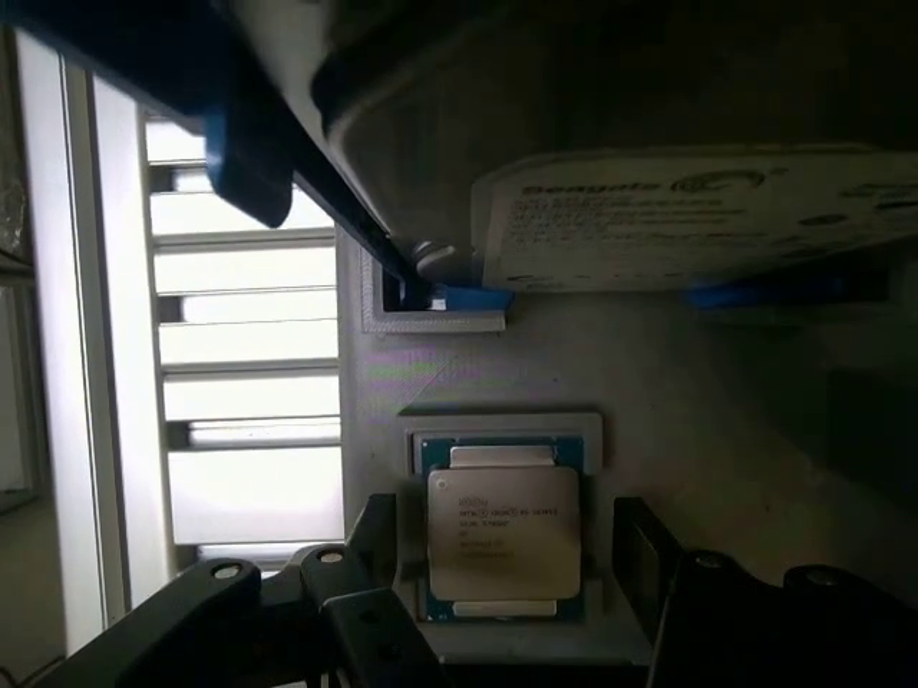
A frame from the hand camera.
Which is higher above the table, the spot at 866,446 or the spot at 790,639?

spot at 790,639

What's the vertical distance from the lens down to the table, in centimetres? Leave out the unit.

16.7

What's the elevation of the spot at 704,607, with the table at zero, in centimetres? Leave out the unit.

7.4

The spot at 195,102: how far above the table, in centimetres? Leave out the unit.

13.3

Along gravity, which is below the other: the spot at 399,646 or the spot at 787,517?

spot at 787,517

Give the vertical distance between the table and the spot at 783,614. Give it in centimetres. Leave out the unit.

7.5

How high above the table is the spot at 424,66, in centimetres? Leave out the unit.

13.5

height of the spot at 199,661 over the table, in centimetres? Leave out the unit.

8.8

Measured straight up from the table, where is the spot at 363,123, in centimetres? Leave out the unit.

12.9

